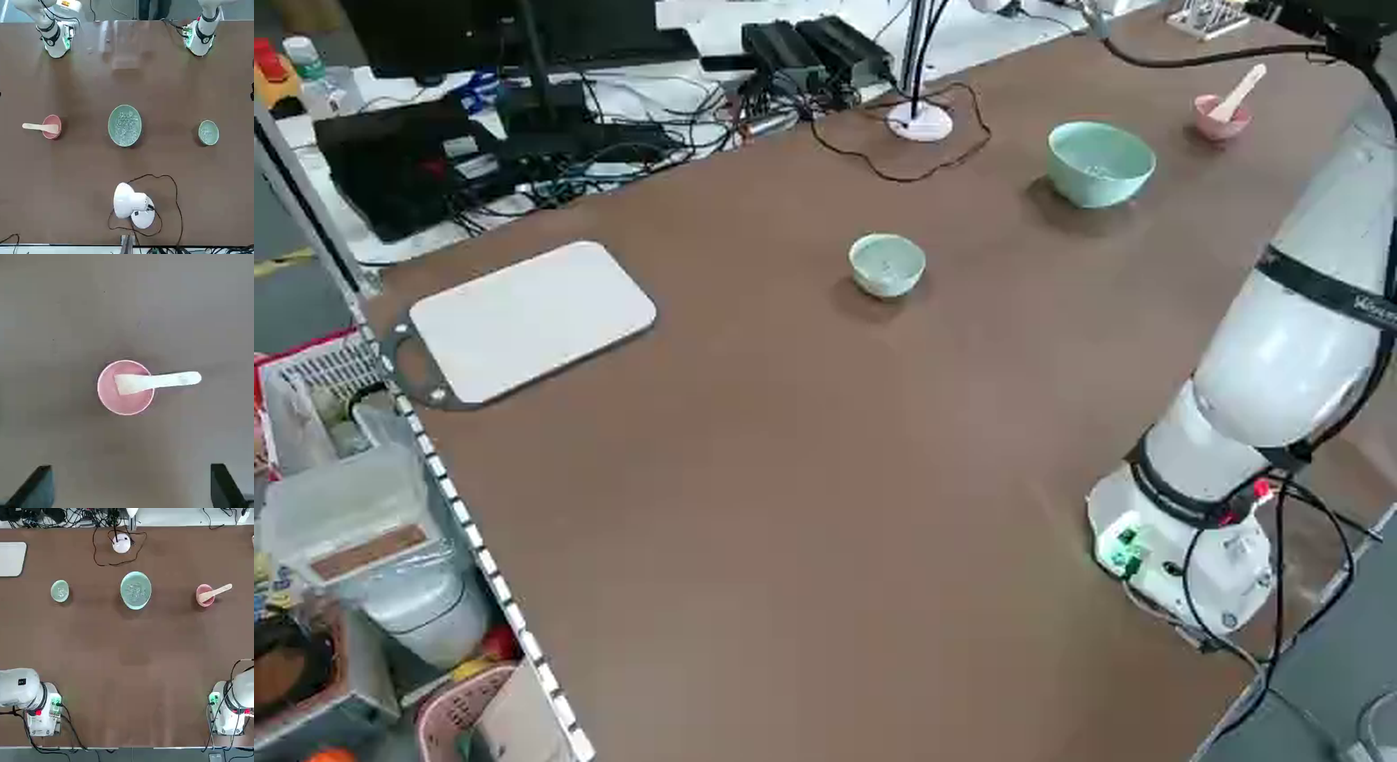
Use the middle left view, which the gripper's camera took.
A straight line from the wooden spoon at <175, 379> to the pink bowl at <108, 399> would be one hundred sixty millimetres long.
The wooden spoon at <175, 379> is at a depth of five hundred nineteen millimetres.
The distance between the camera and the spot at <61, 410> comes out to six hundred fifty-four millimetres.
The distance from the camera to the pink bowl at <108, 399> is five hundred ninety-four millimetres.
The range from the camera to the spot at <1, 453> is six hundred ninety-seven millimetres.
